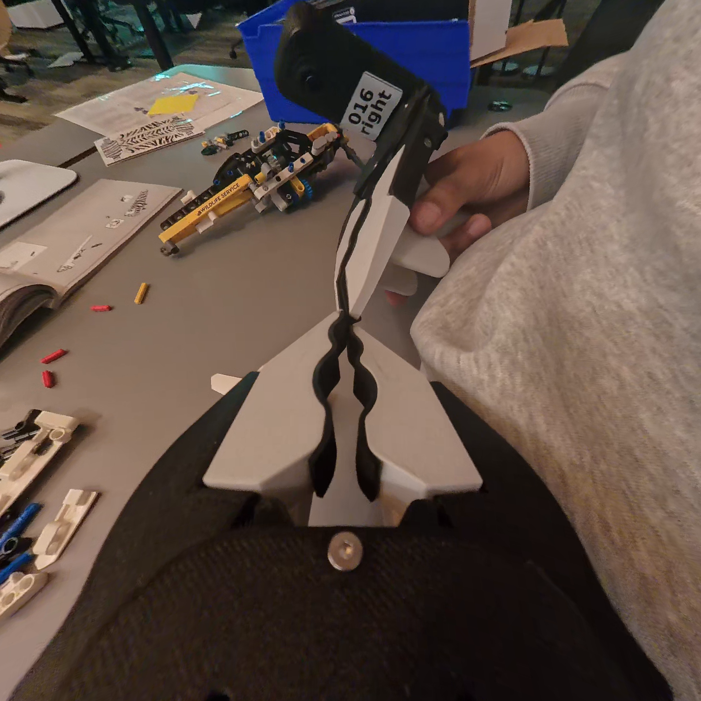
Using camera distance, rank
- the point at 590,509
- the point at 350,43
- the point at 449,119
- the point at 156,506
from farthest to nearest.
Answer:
the point at 449,119 > the point at 350,43 > the point at 590,509 > the point at 156,506

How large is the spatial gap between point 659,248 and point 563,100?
184 mm

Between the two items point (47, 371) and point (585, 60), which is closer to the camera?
point (47, 371)

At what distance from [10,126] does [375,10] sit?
3828mm

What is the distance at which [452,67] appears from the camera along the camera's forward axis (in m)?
0.336

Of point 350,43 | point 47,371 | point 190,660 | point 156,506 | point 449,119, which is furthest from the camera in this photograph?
point 449,119

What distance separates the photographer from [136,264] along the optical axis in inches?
11.35

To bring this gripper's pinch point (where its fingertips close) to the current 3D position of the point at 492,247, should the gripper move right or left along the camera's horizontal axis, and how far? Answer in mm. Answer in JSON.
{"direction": "right", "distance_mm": 73}

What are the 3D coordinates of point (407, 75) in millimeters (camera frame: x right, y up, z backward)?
(37, 180, -192)

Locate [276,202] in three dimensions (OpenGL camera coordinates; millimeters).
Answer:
(-77, 153, -305)

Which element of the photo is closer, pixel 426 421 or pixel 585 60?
pixel 426 421

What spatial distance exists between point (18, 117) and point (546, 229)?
430.1 centimetres

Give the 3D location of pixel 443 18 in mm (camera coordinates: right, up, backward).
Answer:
(108, 385, -341)

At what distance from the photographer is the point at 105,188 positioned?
370mm

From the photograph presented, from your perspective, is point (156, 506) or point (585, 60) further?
point (585, 60)

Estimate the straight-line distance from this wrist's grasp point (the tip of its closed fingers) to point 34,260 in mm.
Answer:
354

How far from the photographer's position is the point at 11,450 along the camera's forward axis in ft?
0.609

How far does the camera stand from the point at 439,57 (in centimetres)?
33.2

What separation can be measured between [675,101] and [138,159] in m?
0.546

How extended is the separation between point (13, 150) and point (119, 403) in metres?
0.554

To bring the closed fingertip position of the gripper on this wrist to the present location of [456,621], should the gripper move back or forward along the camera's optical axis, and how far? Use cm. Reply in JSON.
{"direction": "back", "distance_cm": 11.0}

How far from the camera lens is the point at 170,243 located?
0.909 feet

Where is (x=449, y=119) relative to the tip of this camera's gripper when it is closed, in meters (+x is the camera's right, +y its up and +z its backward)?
(0.139, 0.307, -0.257)

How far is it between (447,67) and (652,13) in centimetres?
222.4

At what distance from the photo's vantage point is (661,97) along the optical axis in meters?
0.092

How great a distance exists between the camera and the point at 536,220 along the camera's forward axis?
0.454ft

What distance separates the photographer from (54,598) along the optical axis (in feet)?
0.489
